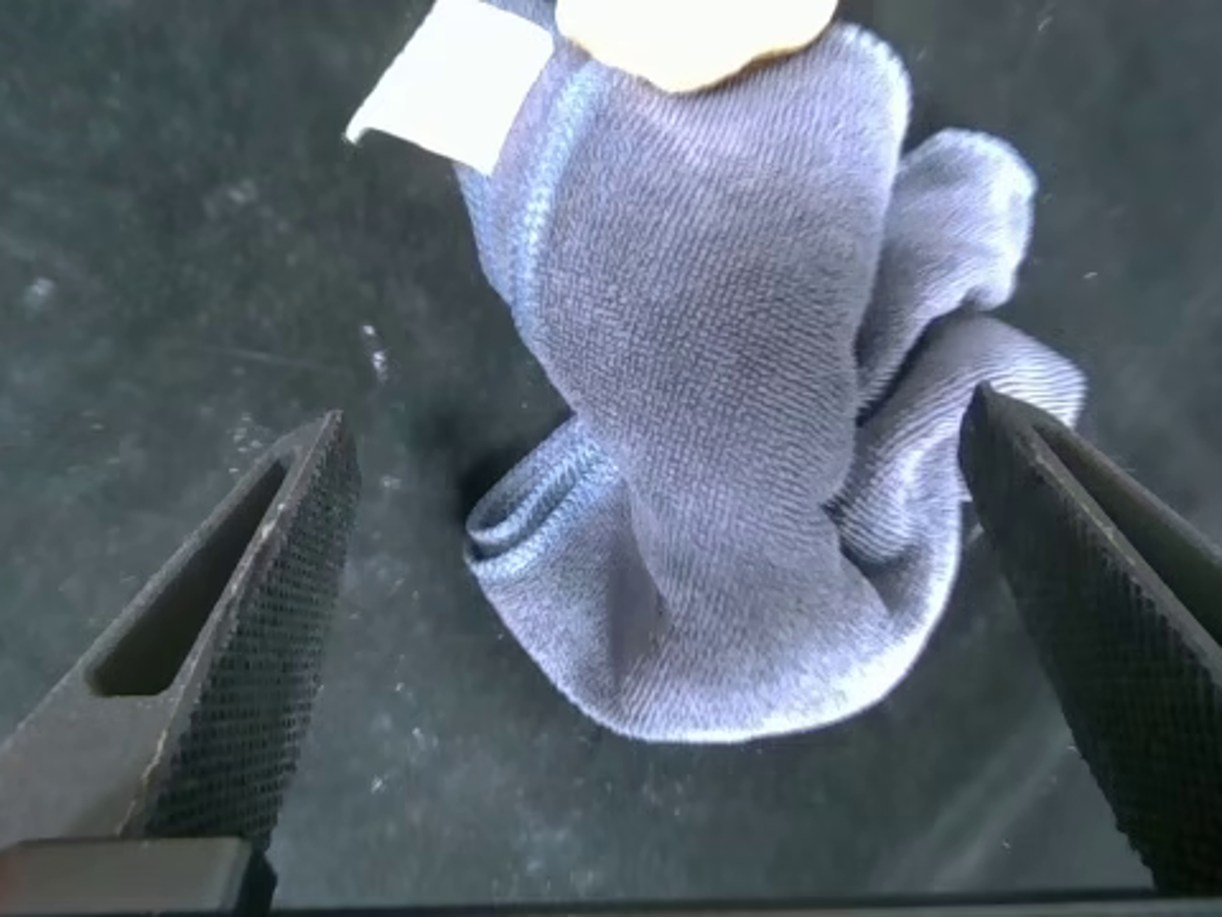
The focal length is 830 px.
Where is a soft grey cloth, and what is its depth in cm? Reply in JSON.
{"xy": [747, 271], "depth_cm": 12.0}
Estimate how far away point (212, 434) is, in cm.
14.8
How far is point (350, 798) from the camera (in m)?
0.163
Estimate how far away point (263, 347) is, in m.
0.149
